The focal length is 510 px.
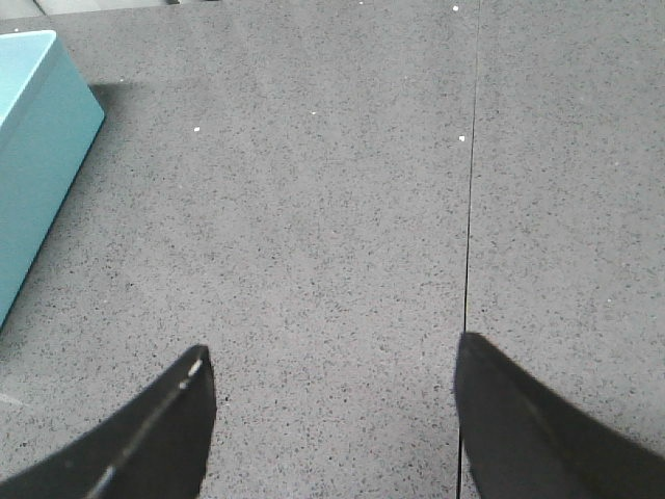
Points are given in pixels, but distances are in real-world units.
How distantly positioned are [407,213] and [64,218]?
0.330 metres

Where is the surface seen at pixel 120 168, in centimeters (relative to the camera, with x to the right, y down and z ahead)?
(-21.2, -7.0, 52.2)

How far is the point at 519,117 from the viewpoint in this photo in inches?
17.93

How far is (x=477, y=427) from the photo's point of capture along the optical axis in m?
0.101

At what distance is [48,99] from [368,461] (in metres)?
0.422

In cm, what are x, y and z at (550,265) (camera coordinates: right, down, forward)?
(16.2, 2.1, 37.7)

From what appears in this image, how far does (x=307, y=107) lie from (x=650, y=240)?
321mm

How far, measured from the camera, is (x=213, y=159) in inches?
19.83

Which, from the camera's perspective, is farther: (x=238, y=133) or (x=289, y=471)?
(x=238, y=133)

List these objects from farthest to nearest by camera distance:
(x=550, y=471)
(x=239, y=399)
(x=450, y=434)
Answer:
(x=239, y=399) → (x=450, y=434) → (x=550, y=471)

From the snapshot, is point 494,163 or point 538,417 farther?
point 494,163

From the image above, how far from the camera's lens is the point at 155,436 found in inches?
3.14

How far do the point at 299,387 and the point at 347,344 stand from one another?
1.79 inches

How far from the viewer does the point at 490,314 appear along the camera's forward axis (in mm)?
367

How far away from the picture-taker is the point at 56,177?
49.6 centimetres

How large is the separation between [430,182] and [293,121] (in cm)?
15.8

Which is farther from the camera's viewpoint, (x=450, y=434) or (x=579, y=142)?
(x=579, y=142)

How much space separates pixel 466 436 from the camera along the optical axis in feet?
0.357

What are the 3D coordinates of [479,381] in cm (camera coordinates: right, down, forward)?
(2.9, 2.7, 9.8)

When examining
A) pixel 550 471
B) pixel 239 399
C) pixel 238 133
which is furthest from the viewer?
pixel 238 133

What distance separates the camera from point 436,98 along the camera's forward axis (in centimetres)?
48.7

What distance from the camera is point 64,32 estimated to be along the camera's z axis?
679 millimetres

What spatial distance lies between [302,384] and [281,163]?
0.212m
